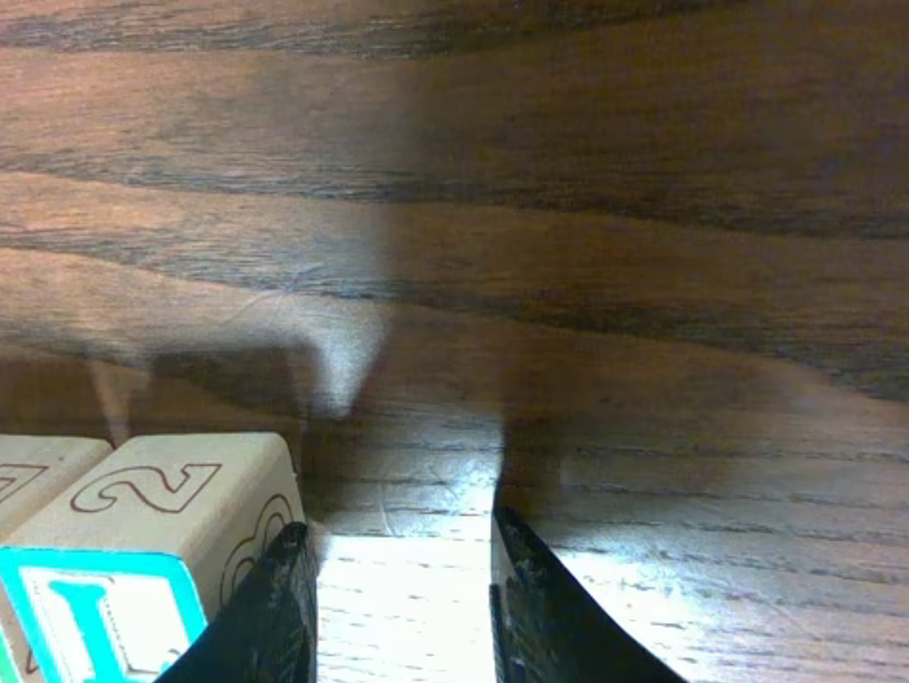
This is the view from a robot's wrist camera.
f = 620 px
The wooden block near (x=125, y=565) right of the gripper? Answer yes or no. No.
